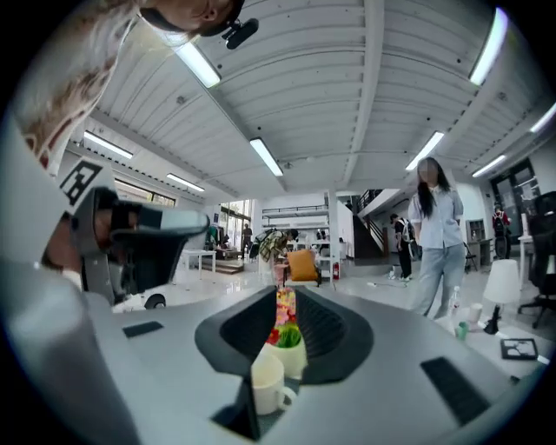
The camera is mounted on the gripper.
Pixel <235, 213> sits deeper in the scene than pixel <331, 211>, by 181 centimeters.
From the lens, pixel <192, 142> is about 220 centimeters away.
The depth of pixel <281, 133> is 216 centimeters.
The camera sees pixel <297, 191> at a depth of 433 centimeters.
